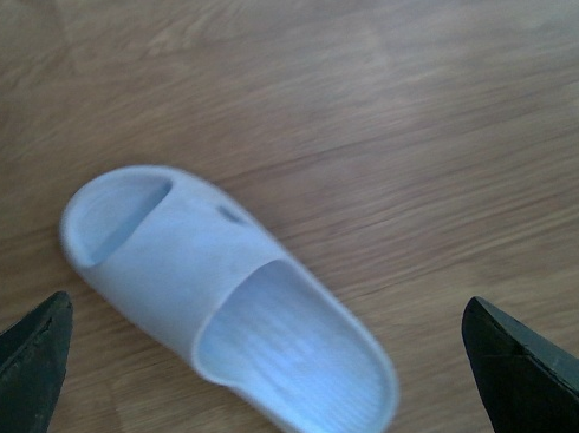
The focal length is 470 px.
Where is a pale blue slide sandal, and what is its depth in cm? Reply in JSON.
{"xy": [171, 247], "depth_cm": 28.6}
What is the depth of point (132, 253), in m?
0.29
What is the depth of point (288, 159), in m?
0.38
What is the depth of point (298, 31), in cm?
41.9
